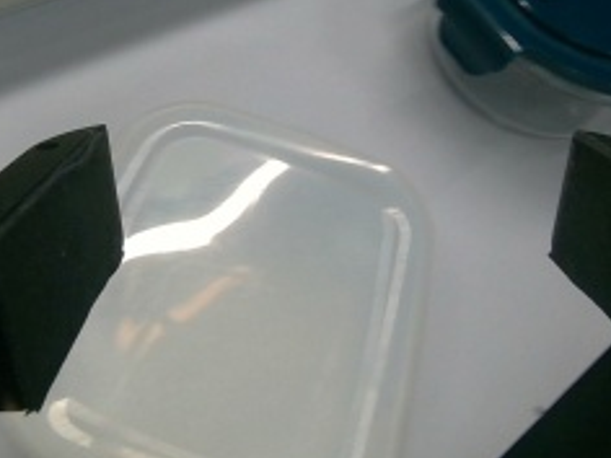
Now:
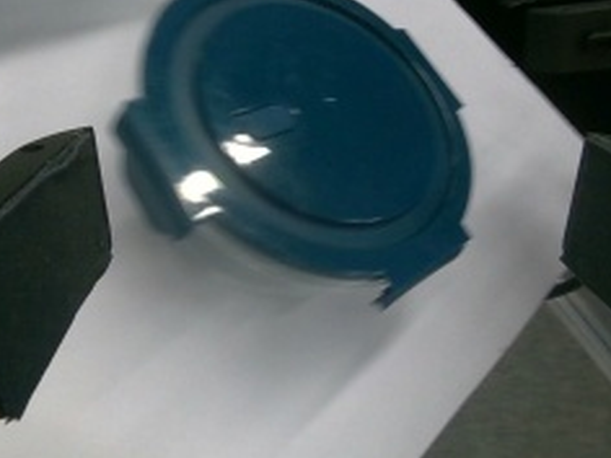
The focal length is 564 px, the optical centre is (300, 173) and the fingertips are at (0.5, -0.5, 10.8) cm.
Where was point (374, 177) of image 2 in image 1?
out of view
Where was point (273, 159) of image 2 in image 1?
[558, 13]
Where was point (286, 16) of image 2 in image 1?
out of view
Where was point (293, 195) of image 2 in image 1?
[579, 38]
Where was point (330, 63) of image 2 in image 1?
out of view
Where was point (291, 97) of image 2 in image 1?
out of view
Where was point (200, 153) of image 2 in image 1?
[507, 10]
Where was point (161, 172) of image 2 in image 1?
[485, 21]
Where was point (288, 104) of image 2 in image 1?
out of view
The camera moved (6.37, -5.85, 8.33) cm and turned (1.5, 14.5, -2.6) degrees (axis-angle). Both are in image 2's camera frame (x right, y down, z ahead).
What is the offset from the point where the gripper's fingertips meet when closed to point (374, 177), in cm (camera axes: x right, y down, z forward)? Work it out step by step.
Match in image 1: out of view, so can't triangulate
Estimated depth ≈ 21.8 cm
Right of the camera = (x - centre x) · depth / focal length = (374 - 300) · 21.8 / 564 = 2.9 cm
Down from the camera = (y - centre y) · depth / focal length = (177 - 173) · 21.8 / 564 = 0.2 cm
From the fingertips = (right, down, depth) - fingertips = (2.9, 0.2, 21.8) - (0.5, -0.5, 10.8) = (2.4, 0.7, 11.0) cm
Is that point where the fingertips would close? no
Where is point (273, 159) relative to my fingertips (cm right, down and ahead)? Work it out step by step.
Match in image 1: (558, 13)
Lens distortion: small
Corrected for the turn = (558, 13) rotated by (-1.5, -14.5, 2.6) degrees = (405, 48)
Shift in x = 405 - 273 = 132 px
Pixels from centre = 405 - 300 = 105 px
Depth = (focal length · move right - pixels from centre · move ahead) / shift = (564 · 6.37 - 105 · 8.33) / 132 = (3592.68 - 874.65) / 132 = 2718.03 / 132 = 20.6 cm
Right of the camera = (x - centre x) · depth / focal length = (273 - 300) · 20.6 / 564 = -1.0 cm
Down from the camera = (y - centre y) · depth / focal length = (159 - 173) · 20.6 / 564 = -0.5 cm
From the fingertips = (right, down, depth) - fingertips = (-1.0, -0.5, 20.6) - (0.5, -0.5, 10.8) = (-1.5, 0.0, 9.8) cm
Is that point where the fingertips would close? no
